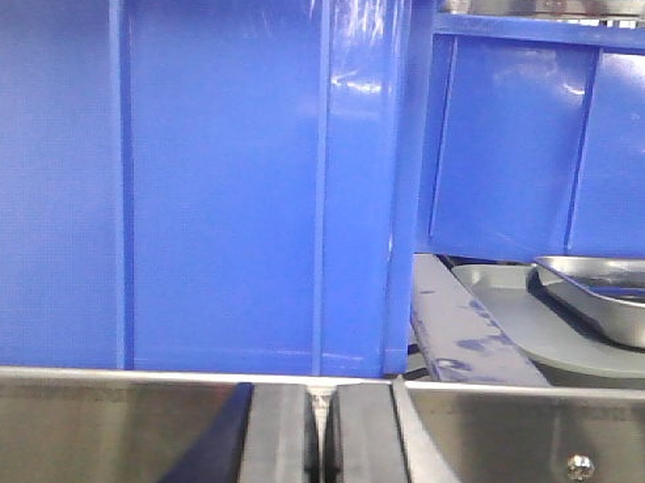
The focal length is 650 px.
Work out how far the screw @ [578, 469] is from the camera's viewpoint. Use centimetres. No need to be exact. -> It's roughly 22 cm from the lens.
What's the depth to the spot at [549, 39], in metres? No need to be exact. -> 0.47 m from the camera.
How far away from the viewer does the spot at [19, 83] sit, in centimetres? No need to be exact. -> Approximately 22 cm.
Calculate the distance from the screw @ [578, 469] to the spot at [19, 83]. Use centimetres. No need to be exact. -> Roughly 23 cm.
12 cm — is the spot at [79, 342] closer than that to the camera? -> no
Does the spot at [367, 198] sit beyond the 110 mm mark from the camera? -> yes
